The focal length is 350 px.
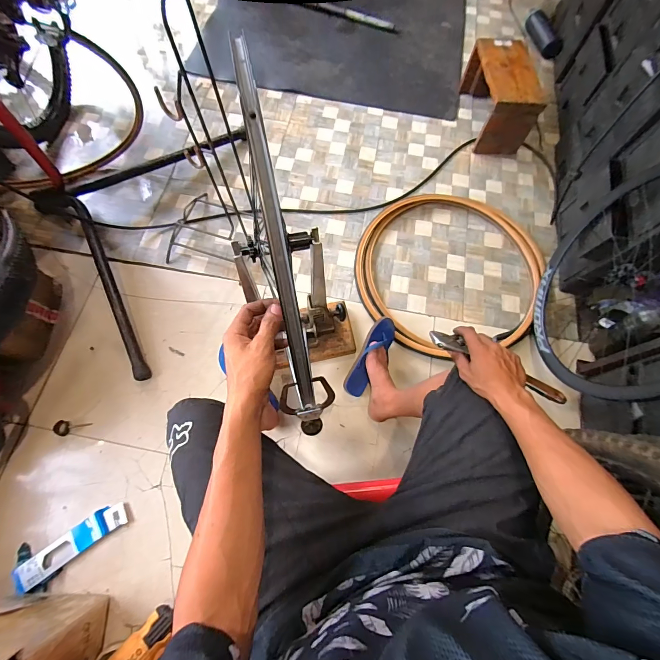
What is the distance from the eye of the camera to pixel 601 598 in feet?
0.966

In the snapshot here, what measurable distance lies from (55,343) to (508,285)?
156.8 centimetres

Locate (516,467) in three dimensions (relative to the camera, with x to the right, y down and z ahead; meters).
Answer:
(0.284, 0.209, 0.524)

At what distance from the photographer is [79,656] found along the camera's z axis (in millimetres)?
760

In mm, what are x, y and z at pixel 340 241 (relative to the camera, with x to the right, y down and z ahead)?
(40, -332, 1301)

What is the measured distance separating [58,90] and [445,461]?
191.4cm

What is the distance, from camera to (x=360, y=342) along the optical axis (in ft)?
3.697

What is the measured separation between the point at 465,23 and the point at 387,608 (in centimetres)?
239.6

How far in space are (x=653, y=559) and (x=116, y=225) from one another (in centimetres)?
159.0

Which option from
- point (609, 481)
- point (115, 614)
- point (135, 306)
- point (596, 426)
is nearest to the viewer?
point (609, 481)

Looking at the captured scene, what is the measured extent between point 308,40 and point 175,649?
7.016 ft

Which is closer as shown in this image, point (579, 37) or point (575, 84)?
point (575, 84)

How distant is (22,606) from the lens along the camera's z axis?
0.812 m

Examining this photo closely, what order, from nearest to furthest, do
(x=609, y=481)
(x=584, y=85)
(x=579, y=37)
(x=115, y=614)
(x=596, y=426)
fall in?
(x=609, y=481) < (x=115, y=614) < (x=596, y=426) < (x=584, y=85) < (x=579, y=37)

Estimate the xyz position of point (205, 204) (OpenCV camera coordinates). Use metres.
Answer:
(-0.473, -0.478, 1.314)

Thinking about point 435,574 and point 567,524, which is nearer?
point 567,524

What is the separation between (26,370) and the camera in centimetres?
107.5

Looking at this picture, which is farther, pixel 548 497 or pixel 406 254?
pixel 406 254

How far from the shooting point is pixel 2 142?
1.254m

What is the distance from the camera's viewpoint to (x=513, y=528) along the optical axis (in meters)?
0.476

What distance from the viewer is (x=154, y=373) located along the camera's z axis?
3.573ft

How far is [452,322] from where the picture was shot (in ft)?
3.873

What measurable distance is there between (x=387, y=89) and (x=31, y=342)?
186.8 centimetres
